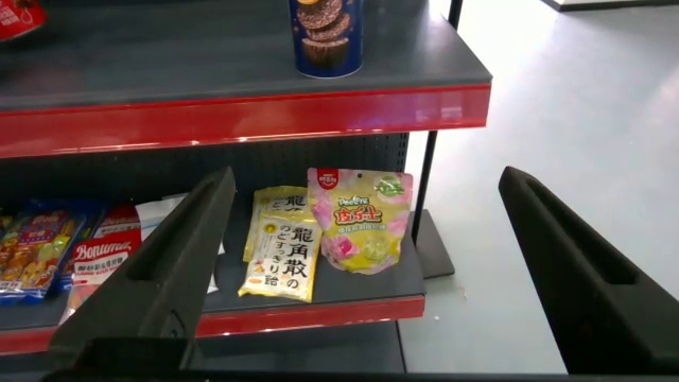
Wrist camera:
Please report the distance between the lens and point (454,237).
a. 2.43 metres
b. 1.37 metres
b. 1.37 metres
From the camera's point of view, is point (630,185) more than 1 metre away?
a. Yes
b. No
a. Yes
Would you say point (333,205) sits under 0.3 metres away from the camera?
a. No
b. Yes
a. No
